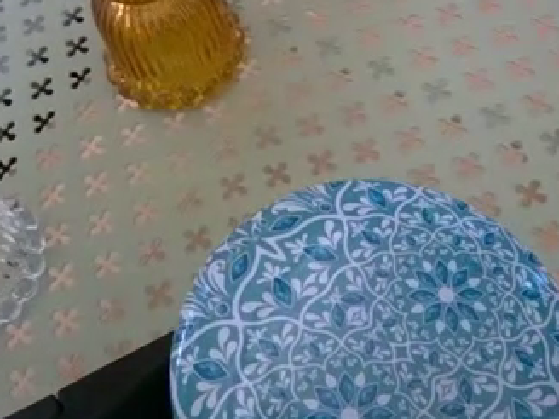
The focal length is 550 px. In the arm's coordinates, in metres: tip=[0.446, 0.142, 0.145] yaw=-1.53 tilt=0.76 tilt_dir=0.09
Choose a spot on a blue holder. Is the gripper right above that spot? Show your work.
Blue holder: pixel (386, 370)
Where the gripper would land: (357, 353)
Error right in the image: about 0.003 m
Error up in the image: about -0.010 m
Image right, in the arm's axes = (cos(yaw), sin(yaw)) = (cos(-1.53), sin(-1.53)) = (0.041, -0.999)
Image up, in the arm's axes = (-sin(yaw), cos(yaw)) = (0.999, 0.041)
Move = error right * image right + error up * image up = 0.003 * (0.041, -0.999) + (-0.010) * (0.999, 0.041) = (-0.010, -0.003) m
Goal = tip + move = (0.446, 0.142) + (-0.010, -0.003) = (0.436, 0.139) m
Length of the move = sqrt((-0.010)^2 + (-0.003)^2) = 0.010 m
Lined up (within 0.02 m)? 0.010 < 0.02, so yes
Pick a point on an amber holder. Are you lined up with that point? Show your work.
Amber holder: pixel (157, 22)
Where the gripper would land: (357, 353)
Error right in the image: about -0.045 m
Error up in the image: about 0.077 m
Image right, in the arm's axes = (cos(yaw), sin(yaw)) = (cos(-1.53), sin(-1.53)) = (0.041, -0.999)
Image up, in the arm's axes = (-sin(yaw), cos(yaw)) = (0.999, 0.041)
Move = error right * image right + error up * image up = -0.045 * (0.041, -0.999) + 0.077 * (0.999, 0.041) = (0.075, 0.048) m
Goal = tip + move = (0.446, 0.142) + (0.075, 0.048) = (0.521, 0.190) m
Length of the move = sqrt(0.075^2 + 0.048^2) = 0.089 m
Lined up (within 0.02 m)? 0.089 >= 0.02, so no
